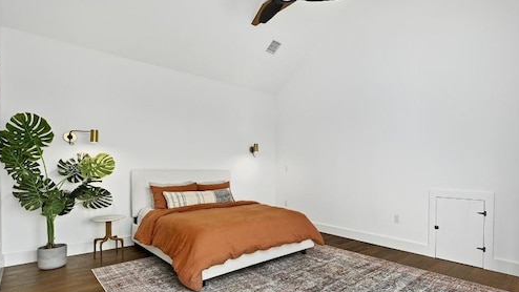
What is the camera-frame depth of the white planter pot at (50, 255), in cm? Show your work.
Edges: (36, 257), (67, 257)
Actual size parallel to the image plane ≈ 33.3 cm
Size in the image = 67 - 36 = 31 px
Focal length ≈ 300 px
Distance from the camera = focal length × actual size / size in the image = 300 × 33.3 / 31 = 322.3 cm
